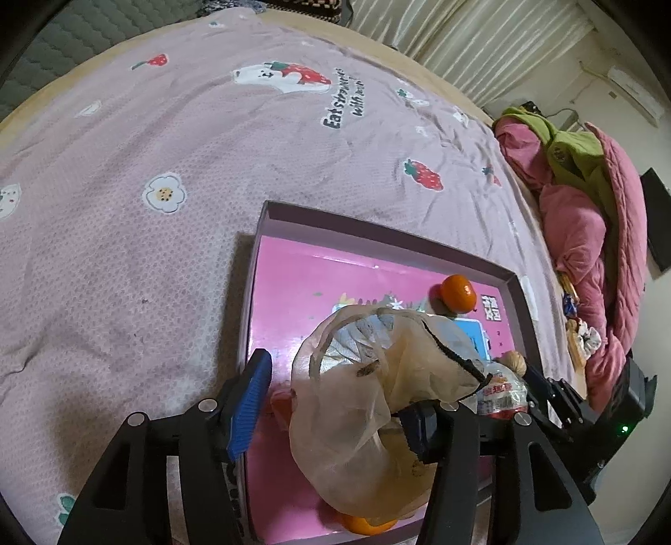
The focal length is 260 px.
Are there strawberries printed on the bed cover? Yes, there are.
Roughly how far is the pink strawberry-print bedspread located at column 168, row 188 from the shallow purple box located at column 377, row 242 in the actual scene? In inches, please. 6.8 inches
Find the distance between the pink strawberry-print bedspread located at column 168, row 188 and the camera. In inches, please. 6.1 inches
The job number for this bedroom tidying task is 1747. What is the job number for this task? The job number is 1747.
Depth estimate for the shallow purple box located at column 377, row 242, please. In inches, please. 8.3 inches
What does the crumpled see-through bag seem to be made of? Thin plastic
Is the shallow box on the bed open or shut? The box is open.
